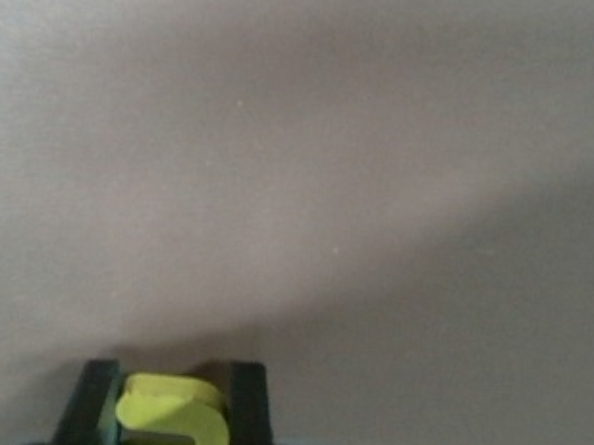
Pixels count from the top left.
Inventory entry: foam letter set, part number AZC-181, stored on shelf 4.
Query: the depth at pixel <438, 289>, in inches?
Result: Roughly 6.6 in.
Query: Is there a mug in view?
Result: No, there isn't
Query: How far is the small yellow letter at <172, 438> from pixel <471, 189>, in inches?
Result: Roughly 3.2 in.
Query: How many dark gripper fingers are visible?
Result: Two fingers
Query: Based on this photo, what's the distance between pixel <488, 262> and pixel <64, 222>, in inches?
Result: Roughly 3.6 in.
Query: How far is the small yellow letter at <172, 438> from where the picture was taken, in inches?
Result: Roughly 6.1 in.
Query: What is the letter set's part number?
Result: The part number of the foam letter set is AZC-181.
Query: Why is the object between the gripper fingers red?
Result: It isn't red; the object between the fingers is yellow.
